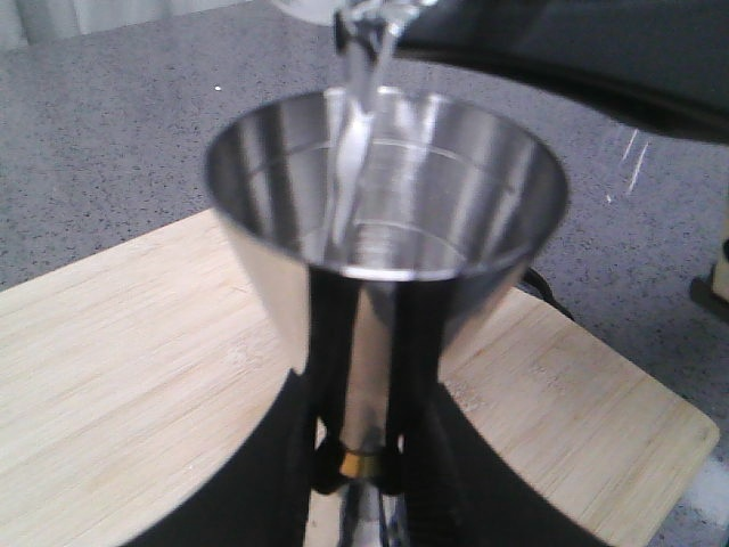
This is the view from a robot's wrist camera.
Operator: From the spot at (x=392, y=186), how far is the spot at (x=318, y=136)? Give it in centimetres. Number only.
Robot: 2.0
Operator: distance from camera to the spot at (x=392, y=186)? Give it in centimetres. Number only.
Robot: 11.8
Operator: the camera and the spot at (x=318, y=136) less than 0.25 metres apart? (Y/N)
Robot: Y.
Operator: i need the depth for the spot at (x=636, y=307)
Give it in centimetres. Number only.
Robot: 33.6
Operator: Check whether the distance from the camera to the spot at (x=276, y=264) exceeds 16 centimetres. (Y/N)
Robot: N.
